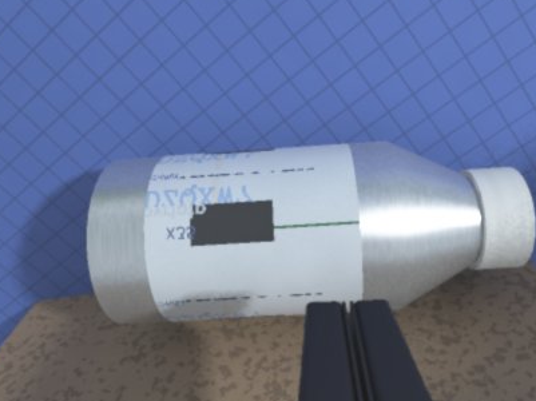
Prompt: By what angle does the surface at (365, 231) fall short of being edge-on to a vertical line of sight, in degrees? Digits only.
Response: 64

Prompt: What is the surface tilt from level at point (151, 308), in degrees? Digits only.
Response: 19

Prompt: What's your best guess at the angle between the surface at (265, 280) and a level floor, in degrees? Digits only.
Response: 1

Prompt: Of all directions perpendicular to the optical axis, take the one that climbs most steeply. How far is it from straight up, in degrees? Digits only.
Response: 63

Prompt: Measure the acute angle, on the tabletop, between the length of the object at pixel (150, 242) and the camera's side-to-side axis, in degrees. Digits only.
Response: 6

